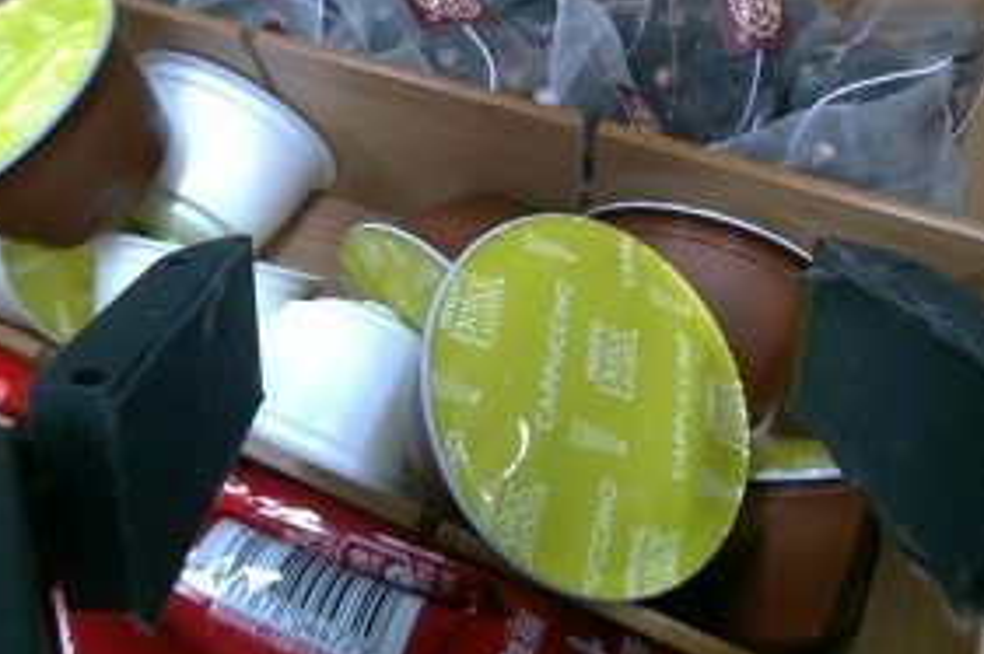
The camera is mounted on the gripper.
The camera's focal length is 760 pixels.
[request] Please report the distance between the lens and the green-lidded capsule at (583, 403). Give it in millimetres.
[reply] 91 mm.
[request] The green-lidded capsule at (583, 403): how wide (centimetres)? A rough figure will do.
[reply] 4 cm.
